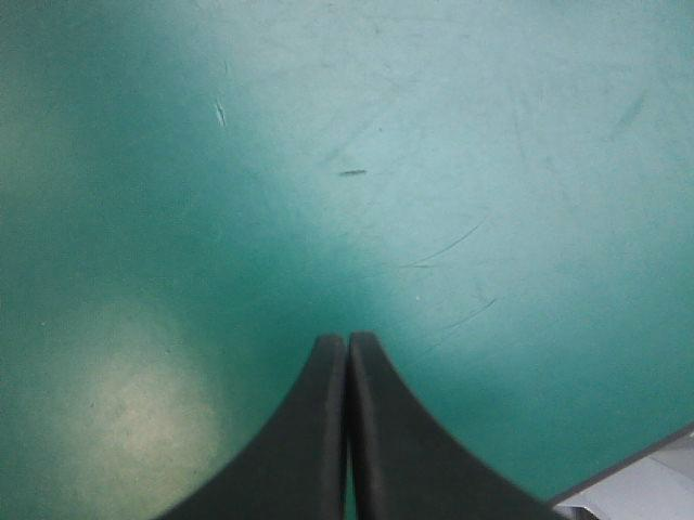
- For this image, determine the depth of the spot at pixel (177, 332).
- 18.5 cm
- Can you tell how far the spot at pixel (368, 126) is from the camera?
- 19.0 cm
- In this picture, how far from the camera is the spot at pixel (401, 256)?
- 18.7 cm
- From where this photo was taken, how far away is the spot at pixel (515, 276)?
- 18.6 cm
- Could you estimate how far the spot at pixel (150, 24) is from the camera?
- 19.3 cm
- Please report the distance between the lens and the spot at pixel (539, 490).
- 18.0 cm
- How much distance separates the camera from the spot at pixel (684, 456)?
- 18.1 cm
